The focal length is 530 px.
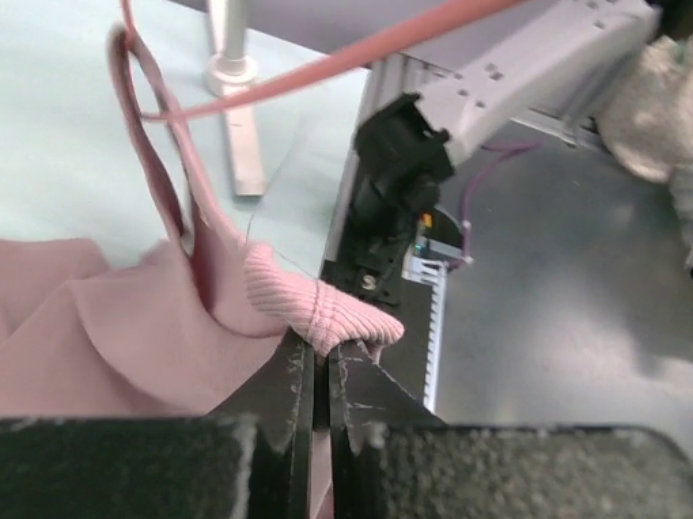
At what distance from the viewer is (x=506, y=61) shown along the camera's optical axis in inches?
17.43

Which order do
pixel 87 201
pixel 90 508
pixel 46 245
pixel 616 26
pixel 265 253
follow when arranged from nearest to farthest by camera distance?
pixel 90 508 < pixel 265 253 < pixel 616 26 < pixel 46 245 < pixel 87 201

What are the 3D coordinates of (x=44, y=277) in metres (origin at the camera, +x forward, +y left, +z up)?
(0.438, 0.256, -0.016)

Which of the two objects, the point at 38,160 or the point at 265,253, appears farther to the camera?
the point at 38,160

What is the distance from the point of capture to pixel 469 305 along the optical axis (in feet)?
1.817

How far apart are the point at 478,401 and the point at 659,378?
224 mm

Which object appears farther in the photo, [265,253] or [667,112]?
[667,112]

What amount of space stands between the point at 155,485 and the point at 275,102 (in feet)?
2.119

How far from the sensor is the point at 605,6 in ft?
1.408

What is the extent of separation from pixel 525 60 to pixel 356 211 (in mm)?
203

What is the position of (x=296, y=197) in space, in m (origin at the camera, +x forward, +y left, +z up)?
(0.571, 0.054, 0.066)

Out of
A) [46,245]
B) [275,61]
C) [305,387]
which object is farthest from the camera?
[275,61]

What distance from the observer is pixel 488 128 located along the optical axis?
0.454 metres

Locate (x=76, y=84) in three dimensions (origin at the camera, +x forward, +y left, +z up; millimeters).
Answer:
(572, 297, 192)

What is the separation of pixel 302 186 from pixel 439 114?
18.8cm

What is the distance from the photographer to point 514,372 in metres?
0.524

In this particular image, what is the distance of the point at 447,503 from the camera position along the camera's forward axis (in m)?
0.031

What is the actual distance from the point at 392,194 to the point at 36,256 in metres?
0.315

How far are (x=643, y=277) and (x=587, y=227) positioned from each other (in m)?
0.087

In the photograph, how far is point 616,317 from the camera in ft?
1.973

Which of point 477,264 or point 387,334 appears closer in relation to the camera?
point 387,334

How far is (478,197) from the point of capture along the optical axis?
0.644m

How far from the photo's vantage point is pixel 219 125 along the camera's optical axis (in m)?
0.595
